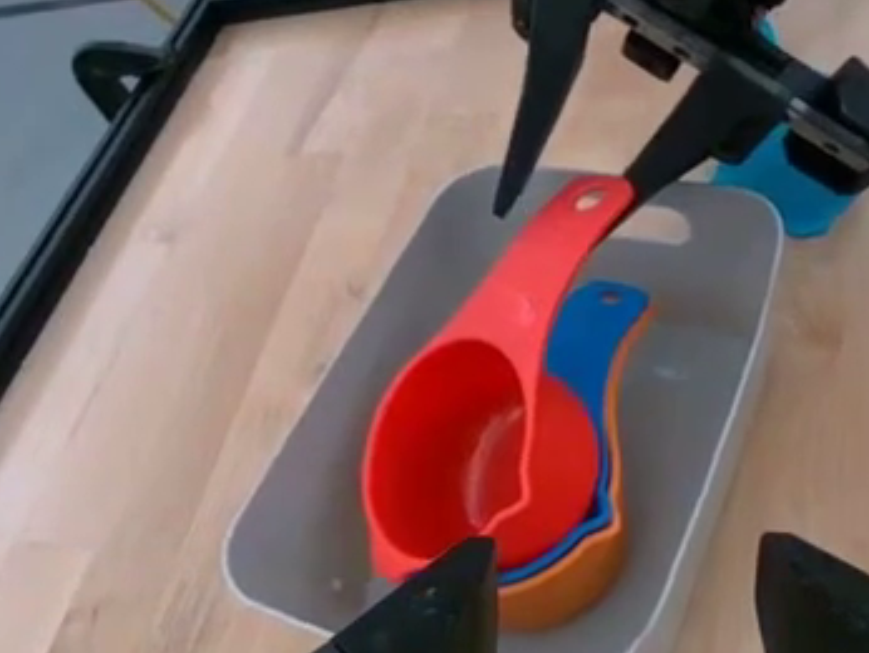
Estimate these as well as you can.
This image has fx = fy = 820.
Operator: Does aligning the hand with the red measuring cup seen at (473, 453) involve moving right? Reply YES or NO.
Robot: NO
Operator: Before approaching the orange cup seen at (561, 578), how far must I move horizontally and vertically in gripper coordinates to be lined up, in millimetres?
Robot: Aligning the claw with the orange cup seen at (561, 578) in the gripper frame takes 8mm left and 77mm down.
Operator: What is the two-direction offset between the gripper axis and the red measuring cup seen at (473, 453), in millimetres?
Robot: The sideways and vertical offset from the gripper's axis to the red measuring cup seen at (473, 453) is 39mm left and 50mm down.
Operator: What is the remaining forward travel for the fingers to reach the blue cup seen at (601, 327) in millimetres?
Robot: In the pointing direction, the distance still to close between the jaws and the blue cup seen at (601, 327) is 199mm.
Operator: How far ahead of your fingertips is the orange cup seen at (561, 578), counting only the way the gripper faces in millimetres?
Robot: To be level with the orange cup seen at (561, 578), the gripper must still advance 133mm.
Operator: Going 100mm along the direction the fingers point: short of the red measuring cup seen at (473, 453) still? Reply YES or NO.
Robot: YES
